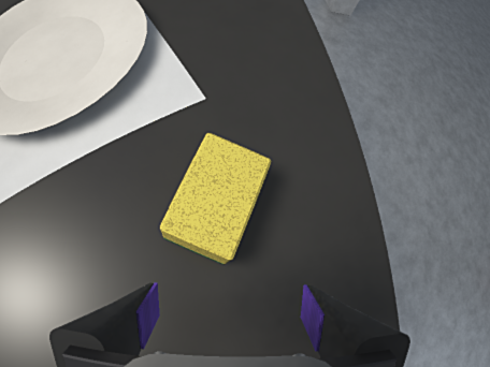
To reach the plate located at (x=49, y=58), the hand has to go left.
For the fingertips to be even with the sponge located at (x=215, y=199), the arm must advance 9.5 cm.
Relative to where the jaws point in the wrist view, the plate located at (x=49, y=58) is 19.0 cm up.
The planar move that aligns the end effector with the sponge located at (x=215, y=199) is 1.2 cm to the left and 3.7 cm up.
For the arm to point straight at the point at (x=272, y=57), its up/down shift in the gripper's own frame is 19.0 cm up.
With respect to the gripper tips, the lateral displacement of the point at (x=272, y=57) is 4.8 cm to the right.
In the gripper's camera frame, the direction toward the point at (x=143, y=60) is up.
